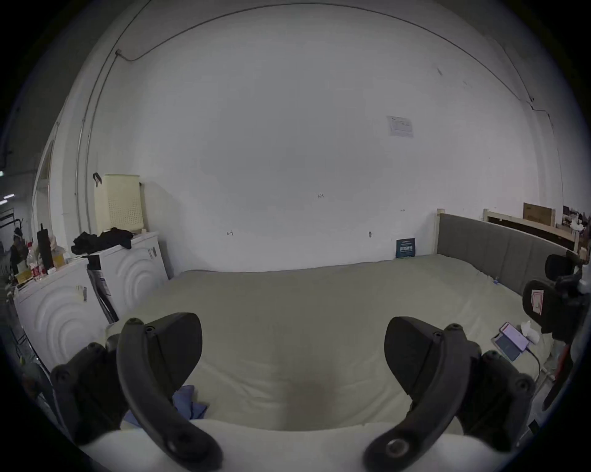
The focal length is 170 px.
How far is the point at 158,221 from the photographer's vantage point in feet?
3.796

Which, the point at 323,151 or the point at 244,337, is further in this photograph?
the point at 323,151

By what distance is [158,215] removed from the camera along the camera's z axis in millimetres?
1146

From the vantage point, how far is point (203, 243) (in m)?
1.184

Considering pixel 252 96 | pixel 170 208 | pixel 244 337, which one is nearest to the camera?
pixel 244 337

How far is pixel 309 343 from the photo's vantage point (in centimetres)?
49.7

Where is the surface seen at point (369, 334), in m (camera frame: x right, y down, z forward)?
(0.248, 0.330, 0.499)

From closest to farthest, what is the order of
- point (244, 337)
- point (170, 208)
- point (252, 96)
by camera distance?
point (244, 337) → point (252, 96) → point (170, 208)

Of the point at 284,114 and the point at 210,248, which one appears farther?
the point at 210,248

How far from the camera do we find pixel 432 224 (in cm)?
111.7

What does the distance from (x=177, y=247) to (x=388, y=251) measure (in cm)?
163.2

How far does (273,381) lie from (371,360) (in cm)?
28.3

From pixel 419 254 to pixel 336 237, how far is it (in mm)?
725

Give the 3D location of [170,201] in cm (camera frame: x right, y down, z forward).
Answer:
(-97.4, -28.0, 112.2)

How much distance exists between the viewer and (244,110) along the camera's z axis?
3.210 ft

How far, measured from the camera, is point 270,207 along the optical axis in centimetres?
112.1

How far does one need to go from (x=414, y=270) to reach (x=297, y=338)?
797mm

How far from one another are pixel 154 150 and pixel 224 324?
57.37 inches

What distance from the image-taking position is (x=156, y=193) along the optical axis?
1.106 m

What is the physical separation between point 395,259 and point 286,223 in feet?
2.639

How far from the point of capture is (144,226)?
116.3 centimetres

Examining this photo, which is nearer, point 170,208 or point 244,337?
point 244,337

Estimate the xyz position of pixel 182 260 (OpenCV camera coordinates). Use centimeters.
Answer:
(-91.6, 18.9, 121.8)
